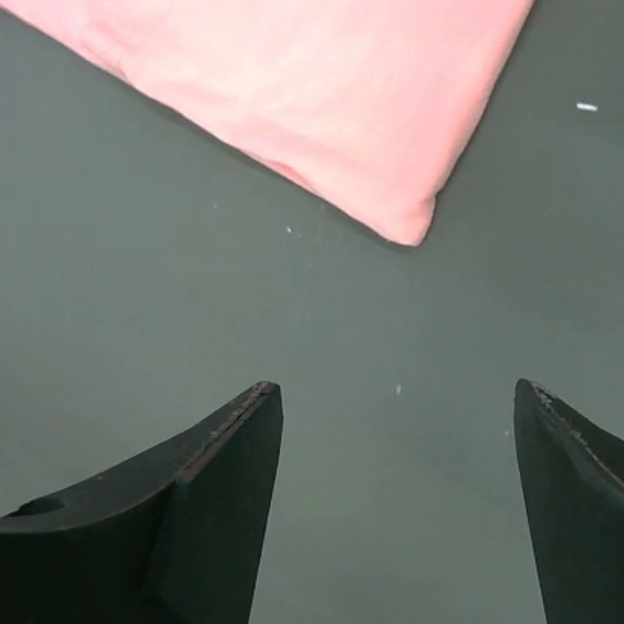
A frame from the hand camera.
Measured from the fingertips, the fabric at (344, 68) is 17.0 centimeters away.
